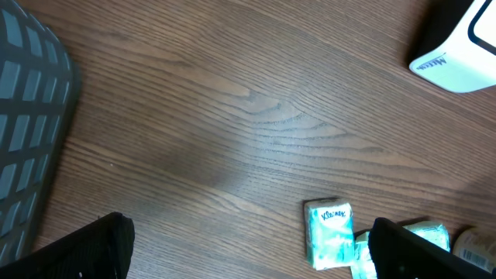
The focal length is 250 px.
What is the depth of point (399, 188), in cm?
32.8
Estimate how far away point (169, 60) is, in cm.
27.9
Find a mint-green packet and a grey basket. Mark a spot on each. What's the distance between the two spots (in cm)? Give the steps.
Mint-green packet: at (328, 212), depth ≈ 28.6 cm
Grey basket: at (40, 81), depth ≈ 18.4 cm
Gap across the image ≈ 27.5 cm
Depth gap = 28.6 − 18.4 = 10.2 cm
Straight-line distance = √(gap across the image² + depth gap²) = √(27.5² + 10.2²) = 29.3 cm
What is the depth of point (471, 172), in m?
0.342
